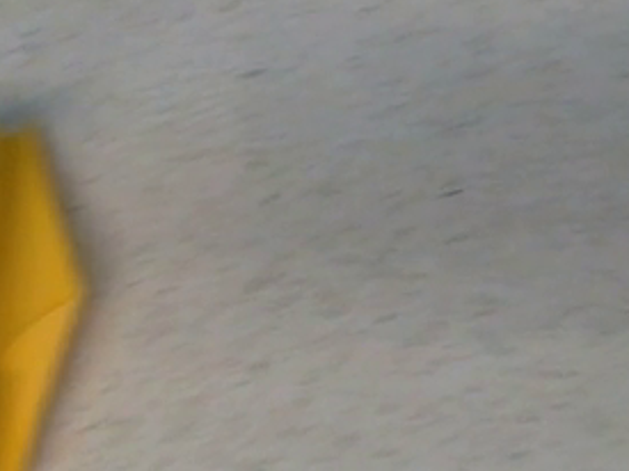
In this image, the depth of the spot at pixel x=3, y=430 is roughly 0.328 meters.
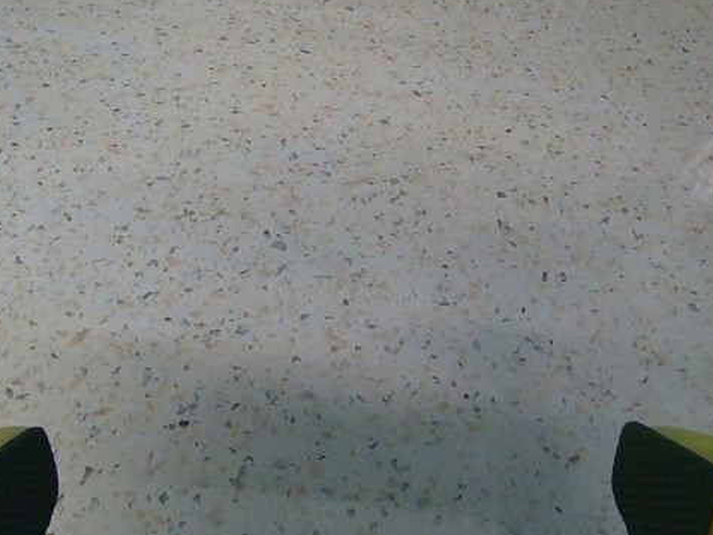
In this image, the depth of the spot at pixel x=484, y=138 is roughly 0.254 meters.
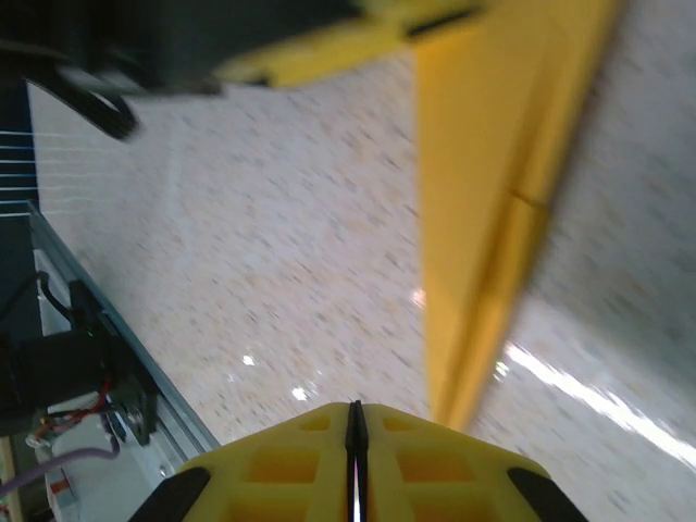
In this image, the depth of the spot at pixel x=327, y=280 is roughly 0.179 meters.
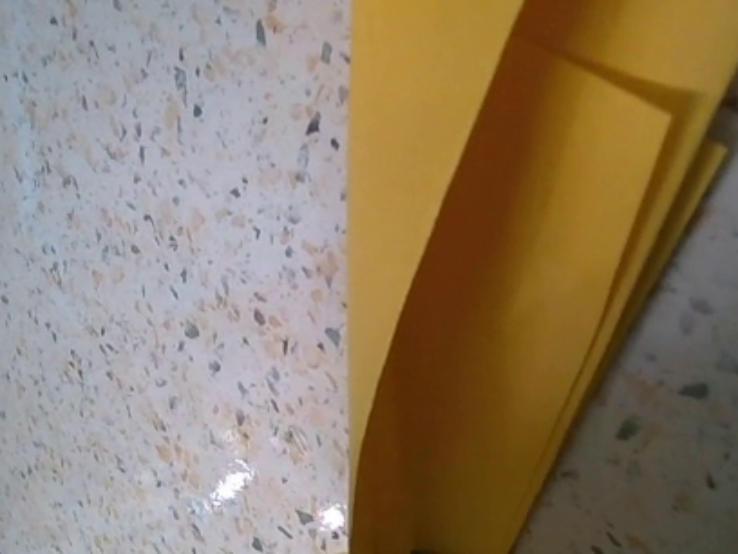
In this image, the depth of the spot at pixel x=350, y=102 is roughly 0.082 meters.
